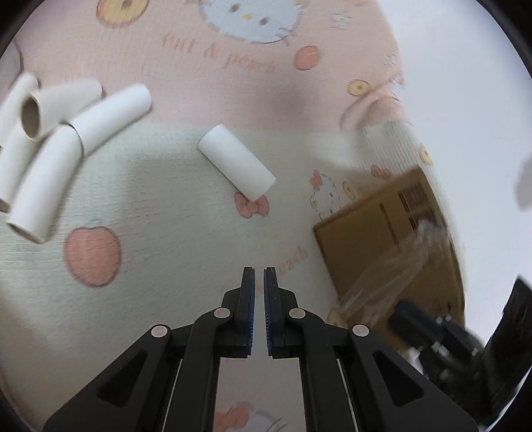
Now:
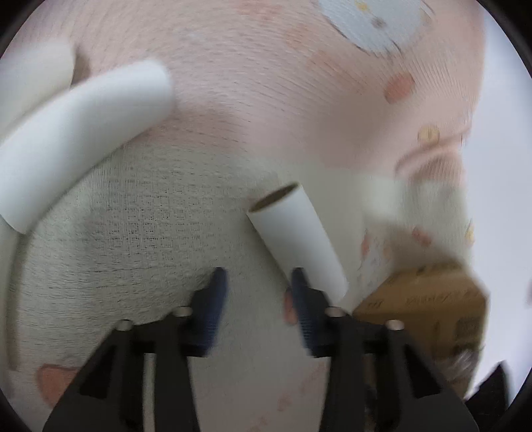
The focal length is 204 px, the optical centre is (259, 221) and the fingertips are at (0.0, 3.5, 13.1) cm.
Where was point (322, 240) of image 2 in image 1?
[246, 155]
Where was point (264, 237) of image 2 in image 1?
[209, 158]
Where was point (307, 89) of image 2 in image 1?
[230, 80]
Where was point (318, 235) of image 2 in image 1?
[240, 151]
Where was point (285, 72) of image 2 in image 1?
[212, 74]
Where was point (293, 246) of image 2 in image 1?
[222, 158]
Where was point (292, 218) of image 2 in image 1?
[215, 140]
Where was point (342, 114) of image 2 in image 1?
[265, 90]
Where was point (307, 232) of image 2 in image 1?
[229, 145]
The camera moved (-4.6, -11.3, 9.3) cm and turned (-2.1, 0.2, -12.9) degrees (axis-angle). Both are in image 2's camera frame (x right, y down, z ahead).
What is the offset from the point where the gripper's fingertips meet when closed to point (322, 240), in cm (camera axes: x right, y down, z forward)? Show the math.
Match in image 1: (246, 155)
Lens distortion: too large to triangulate
Depth by eye ≈ 14.0 cm
Right of the camera = (x - centre x) * depth / focal length = (322 - 259) * 14.0 / 204 = 4.3 cm
Down from the camera = (y - centre y) * depth / focal length = (240 - 221) * 14.0 / 204 = 1.3 cm
Offset = (right, down, depth) - fingertips = (4.3, 1.3, 14.0) - (0.0, 3.5, 13.1) = (4.3, -2.2, 0.9) cm
Between the fingers? no
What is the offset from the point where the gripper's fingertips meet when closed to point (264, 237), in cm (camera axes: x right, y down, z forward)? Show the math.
Match in image 1: (209, 158)
Lens distortion: too large to triangulate
Depth by eye ≈ 13.9 cm
Right of the camera = (x - centre x) * depth / focal length = (264 - 259) * 13.9 / 204 = 0.3 cm
Down from the camera = (y - centre y) * depth / focal length = (237 - 221) * 13.9 / 204 = 1.1 cm
Offset = (right, down, depth) - fingertips = (0.3, 1.1, 13.9) - (0.0, 3.5, 13.1) = (0.3, -2.4, 0.8) cm
Between the fingers? no
